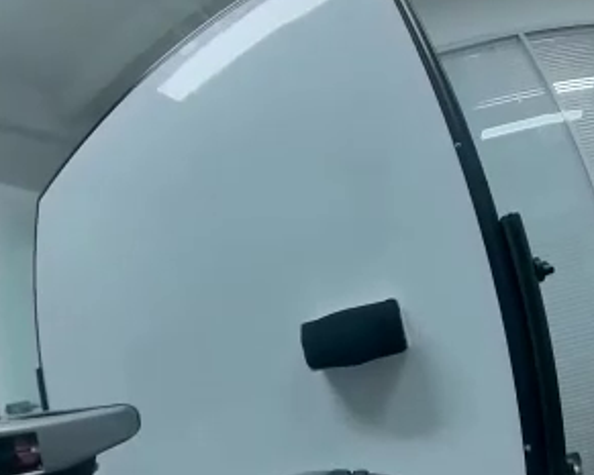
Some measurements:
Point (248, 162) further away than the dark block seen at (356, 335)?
yep
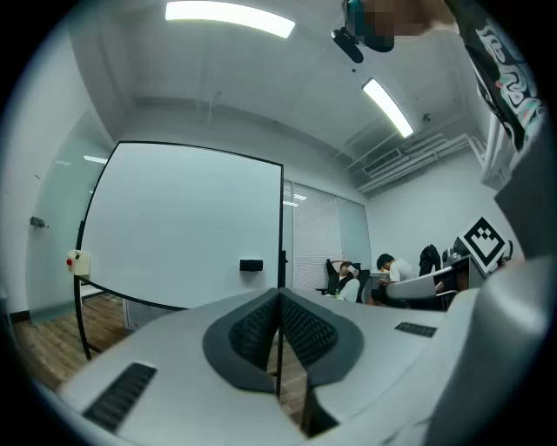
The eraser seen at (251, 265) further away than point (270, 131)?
nope
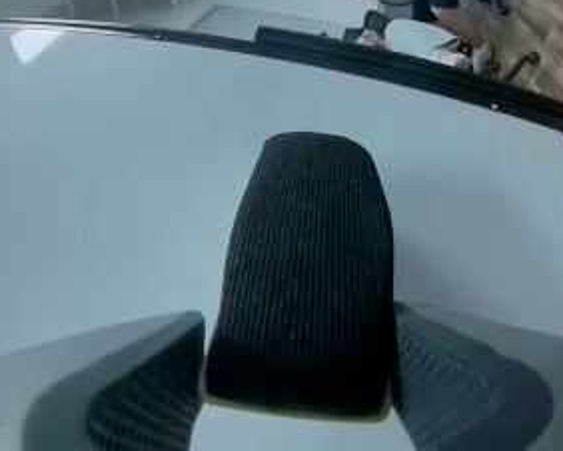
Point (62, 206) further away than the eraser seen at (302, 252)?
yep
